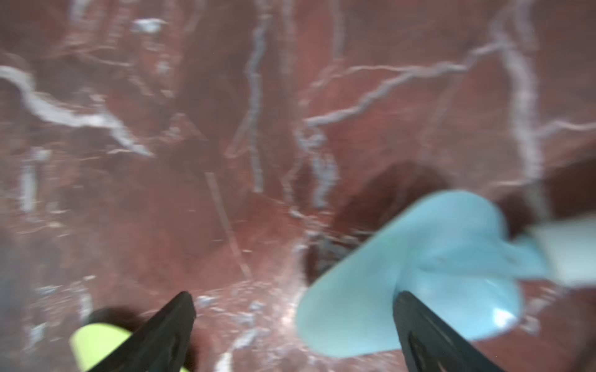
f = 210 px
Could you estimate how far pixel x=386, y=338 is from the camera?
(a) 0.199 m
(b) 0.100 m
b
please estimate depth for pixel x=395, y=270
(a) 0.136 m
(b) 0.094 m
b
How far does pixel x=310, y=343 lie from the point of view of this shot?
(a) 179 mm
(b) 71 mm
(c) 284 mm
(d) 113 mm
d
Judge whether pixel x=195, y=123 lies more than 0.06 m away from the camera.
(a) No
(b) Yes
b
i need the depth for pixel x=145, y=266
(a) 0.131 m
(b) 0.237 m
a
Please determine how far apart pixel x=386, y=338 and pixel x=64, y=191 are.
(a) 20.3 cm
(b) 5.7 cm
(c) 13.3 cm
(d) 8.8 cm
a
